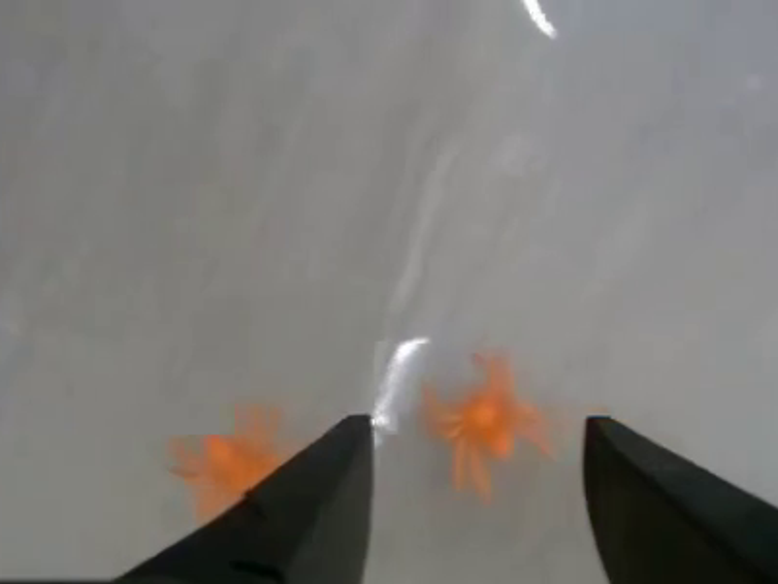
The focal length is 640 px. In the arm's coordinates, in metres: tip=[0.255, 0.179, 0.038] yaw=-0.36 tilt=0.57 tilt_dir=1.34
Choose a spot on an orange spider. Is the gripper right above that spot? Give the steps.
Orange spider: at (239, 458)
Spot straight below the gripper: (492, 461)
Error right in the image ≈ -0.061 m
Error up in the image ≈ 0.001 m
Image right, in the arm's axes = (cos(yaw), sin(yaw)) = (cos(-0.36), sin(-0.36)) = (0.936, -0.352)
Image up, in the arm's axes = (-sin(yaw), cos(yaw)) = (0.352, 0.936)
Move = error right × image right + error up × image up = -0.061 × (0.936, -0.352) + 0.001 × (0.352, 0.936) = (-0.057, 0.022) m
Target = tip + move = (0.255, 0.179) + (-0.057, 0.022) = (0.198, 0.201) m
Length of the move = √((-0.057)² + 0.022²) = 0.061 m
Lined up (within 0.02 m)? 0.061 ≥ 0.02, so no
